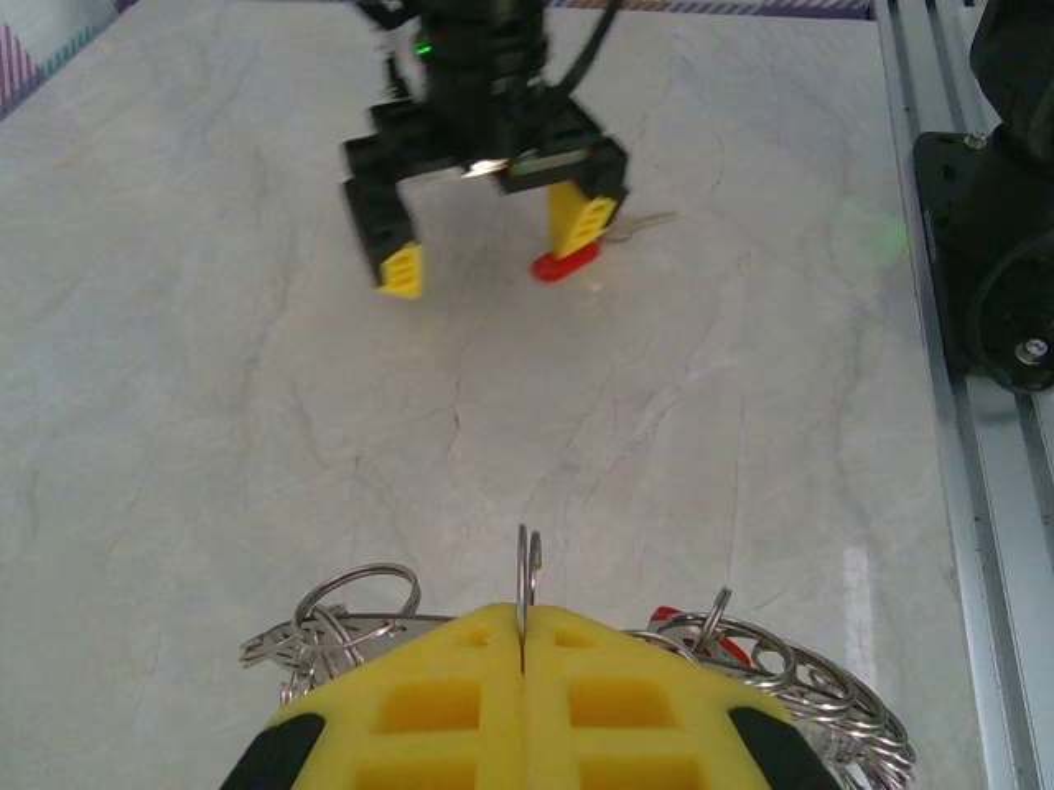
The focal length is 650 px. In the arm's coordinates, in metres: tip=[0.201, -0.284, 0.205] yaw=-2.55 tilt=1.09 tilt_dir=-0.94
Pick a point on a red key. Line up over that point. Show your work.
Red key: pixel (565, 264)
Going straight down, the gripper lands at: (561, 783)
Gap right in the image ≈ 0.015 m
Gap up in the image ≈ 0.270 m
Image right, in the arm's axes = (cos(yaw), sin(yaw)) = (cos(-2.55), sin(-2.55)) = (-0.830, -0.558)
Image up, in the arm's axes = (-sin(yaw), cos(yaw)) = (0.558, -0.830)
Move = gap right * image right + gap up * image up = 0.015 * (-0.830, -0.558) + 0.270 * (0.558, -0.830) = (0.138, -0.232) m
New position = tip + move = (0.201, -0.284) + (0.138, -0.232) = (0.339, -0.516) m
Distance to move = sqrt(0.138^2 + (-0.232)^2) = 0.270 m
Lined up before moving (within 0.02 m)? 0.270 >= 0.02, so no
